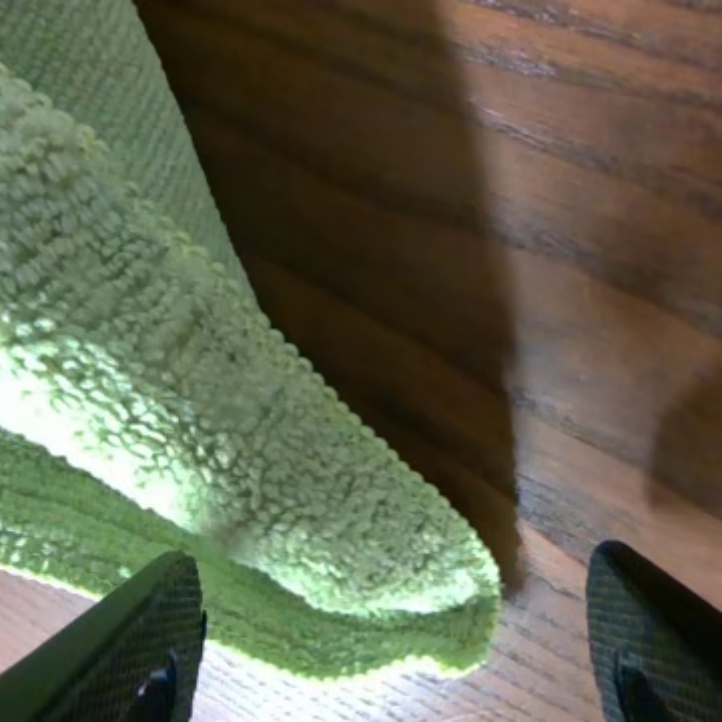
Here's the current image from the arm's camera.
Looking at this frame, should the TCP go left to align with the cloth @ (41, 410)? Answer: Yes.
